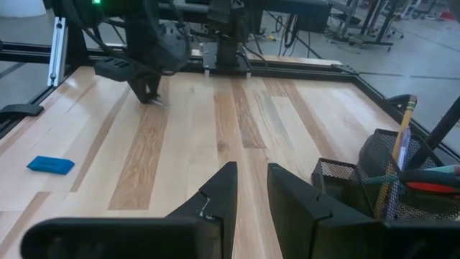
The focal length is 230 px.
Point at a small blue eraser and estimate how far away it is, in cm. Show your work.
Location: (50, 165)
Edges: (31, 162), (71, 168)
Size in the image = √((71 − 31)² + (168 − 162)²) = 40 px
Physical size ≈ 5.1 cm
Depth = focal length × physical size / size in the image = 230 × 5.1 / 40 = 29.3 cm
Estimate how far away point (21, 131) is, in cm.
35.8
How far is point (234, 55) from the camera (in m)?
0.598
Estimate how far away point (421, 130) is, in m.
0.458
